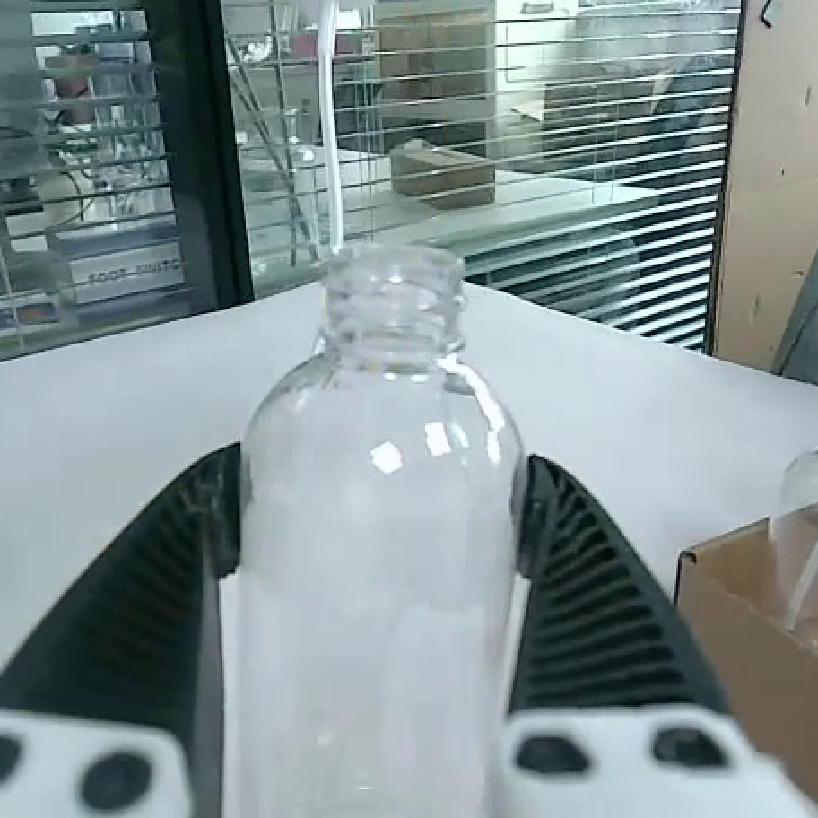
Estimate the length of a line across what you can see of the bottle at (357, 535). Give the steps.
Actual size ~ 4.2 cm
Opposite edges: (242, 532), (514, 540)
Size in pixels = sqrt((514 - 242)**2 + (540 - 532)**2) = 272 px
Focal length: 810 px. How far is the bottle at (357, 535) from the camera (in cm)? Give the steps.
Depth = focal length * actual size / size in pixels = 810 * 4.2 / 272 = 12.5 cm
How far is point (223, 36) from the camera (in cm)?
72.7
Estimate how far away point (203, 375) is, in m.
0.591
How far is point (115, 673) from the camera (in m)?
0.088
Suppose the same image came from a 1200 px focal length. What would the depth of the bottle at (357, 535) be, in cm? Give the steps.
Depth = focal length * actual size / size in pixels = 1200 * 4.2 / 272 = 18.5 cm
